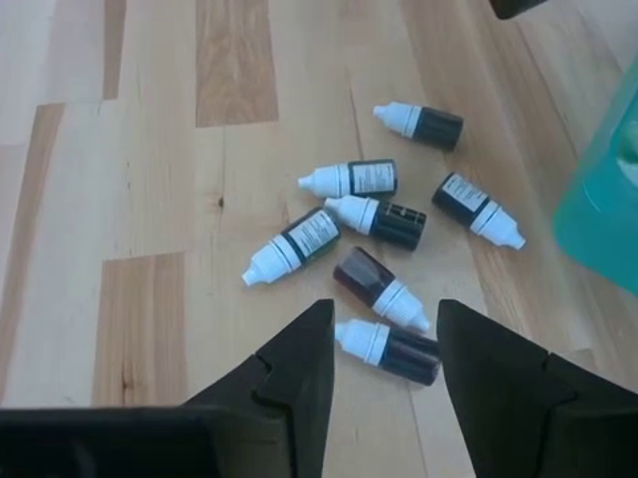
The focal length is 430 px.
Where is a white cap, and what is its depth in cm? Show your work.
Location: (399, 114)
Edge pixels: (373, 110), (416, 123)
Apparent span = sqrt((416 - 373)**2 + (123 - 110)**2) = 45 px
True span ~ 2.5 cm
Depth = focal length * true span / apparent span = 430 * 2.5 / 45 = 23.9 cm
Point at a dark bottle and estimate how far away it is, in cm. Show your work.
Location: (387, 221)
Edge pixels: (326, 201), (422, 233)
Apparent span = sqrt((422 - 326)**2 + (233 - 201)**2) = 101 px
True span ~ 4.8 cm
Depth = focal length * true span / apparent span = 430 * 4.8 / 101 = 20.4 cm
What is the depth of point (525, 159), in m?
0.24
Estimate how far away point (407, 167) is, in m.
0.23
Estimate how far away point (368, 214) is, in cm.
20.3
